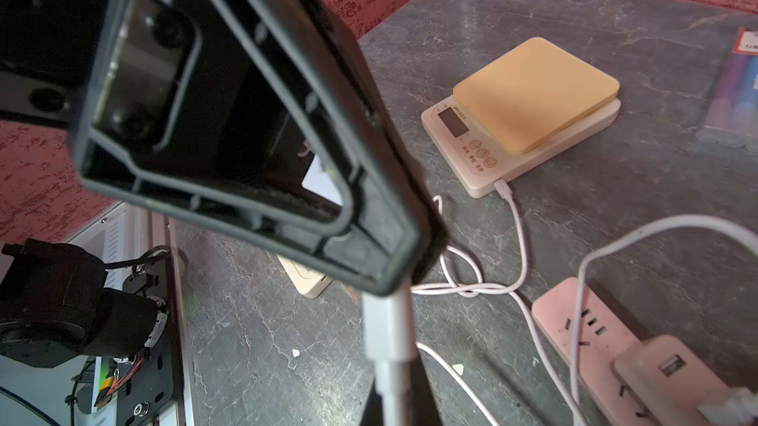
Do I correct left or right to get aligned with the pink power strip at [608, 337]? right
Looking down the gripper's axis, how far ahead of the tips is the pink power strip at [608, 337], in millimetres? 71
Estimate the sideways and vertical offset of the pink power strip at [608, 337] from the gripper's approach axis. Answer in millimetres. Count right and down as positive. [145, 74]
